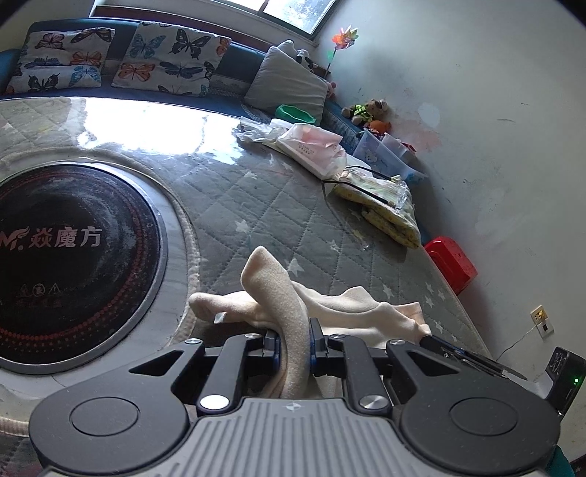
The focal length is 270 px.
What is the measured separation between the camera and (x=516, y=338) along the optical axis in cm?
110.2

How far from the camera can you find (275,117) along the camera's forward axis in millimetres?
1625

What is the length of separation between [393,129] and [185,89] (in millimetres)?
1407

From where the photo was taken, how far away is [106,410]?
1.82 inches

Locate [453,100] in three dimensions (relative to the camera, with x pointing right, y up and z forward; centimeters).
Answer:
(101.3, 100.4, 131.1)

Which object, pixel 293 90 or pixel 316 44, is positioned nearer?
pixel 293 90

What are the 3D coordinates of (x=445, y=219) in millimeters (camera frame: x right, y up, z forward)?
(915, 234, 1470)

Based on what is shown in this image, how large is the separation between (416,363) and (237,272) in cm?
19.3

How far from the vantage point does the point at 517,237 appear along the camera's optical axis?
1.117 metres

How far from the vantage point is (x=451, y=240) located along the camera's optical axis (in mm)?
1331

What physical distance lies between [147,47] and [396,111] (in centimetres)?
169.9

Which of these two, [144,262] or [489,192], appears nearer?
[144,262]

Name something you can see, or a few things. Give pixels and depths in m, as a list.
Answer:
- pink tissue pack (311, 146): 0.462 m
- table (256, 205): 0.335 m
- folded yellow blanket (387, 217): 0.454 m
- round black heater plate (73, 249): 0.175 m

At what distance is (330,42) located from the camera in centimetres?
202.6

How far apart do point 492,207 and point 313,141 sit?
4.357ft

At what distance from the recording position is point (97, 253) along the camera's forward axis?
18.8 centimetres

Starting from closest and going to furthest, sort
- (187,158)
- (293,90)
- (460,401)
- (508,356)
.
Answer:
(460,401) → (187,158) → (508,356) → (293,90)

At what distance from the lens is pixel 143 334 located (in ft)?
0.558
